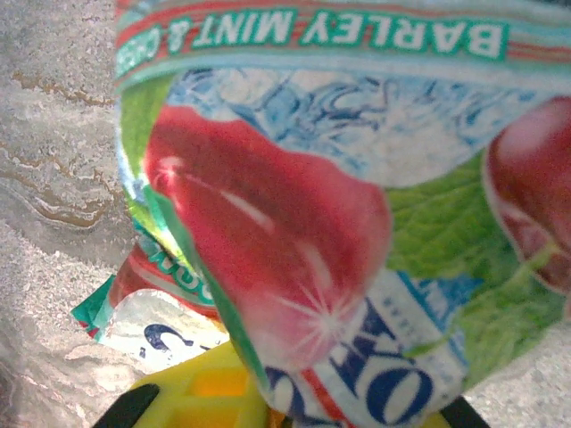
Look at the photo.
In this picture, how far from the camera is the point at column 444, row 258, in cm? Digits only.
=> 5.0
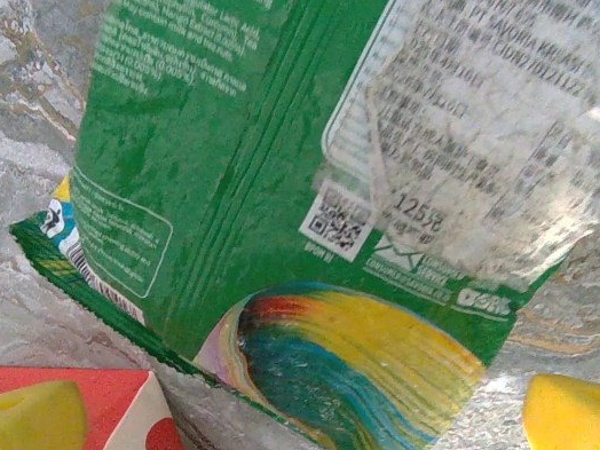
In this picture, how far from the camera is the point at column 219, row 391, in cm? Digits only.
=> 17.0
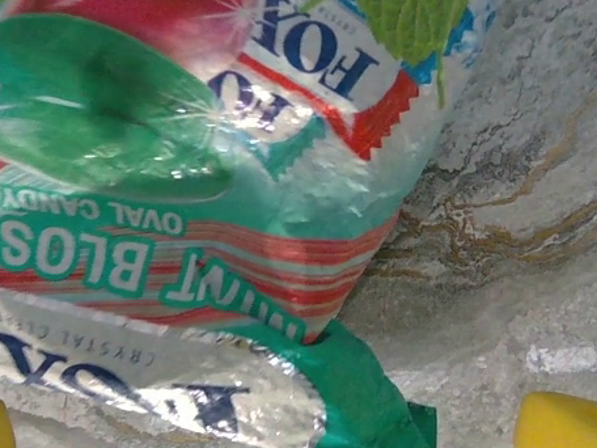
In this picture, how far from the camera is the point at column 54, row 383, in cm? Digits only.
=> 10.0
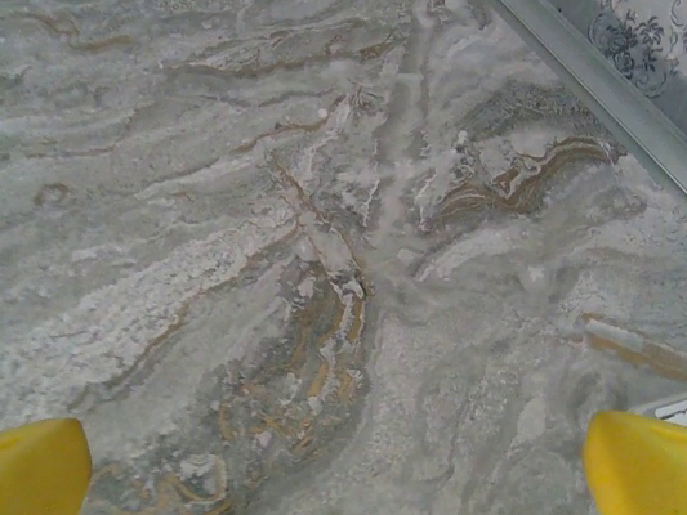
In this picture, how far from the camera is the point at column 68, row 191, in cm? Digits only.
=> 21.2
